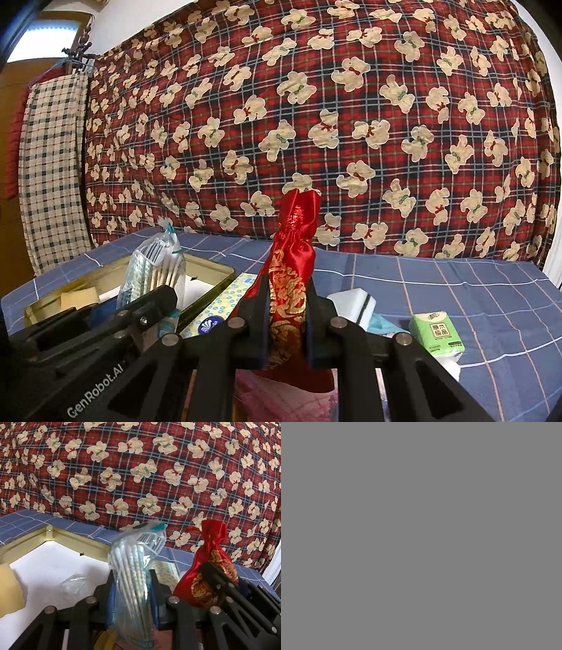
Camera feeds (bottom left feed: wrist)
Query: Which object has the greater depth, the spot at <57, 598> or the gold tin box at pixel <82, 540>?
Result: gold tin box at pixel <82, 540>
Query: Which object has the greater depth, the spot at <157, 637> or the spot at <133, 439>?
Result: spot at <133, 439>
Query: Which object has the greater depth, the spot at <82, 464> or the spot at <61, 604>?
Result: spot at <82, 464>
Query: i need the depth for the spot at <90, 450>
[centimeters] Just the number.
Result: 35.2
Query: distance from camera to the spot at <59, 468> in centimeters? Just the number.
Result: 37.4
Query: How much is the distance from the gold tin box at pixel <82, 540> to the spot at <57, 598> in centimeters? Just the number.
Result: 14.2
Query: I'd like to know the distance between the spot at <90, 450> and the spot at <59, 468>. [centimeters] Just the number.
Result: 12.8
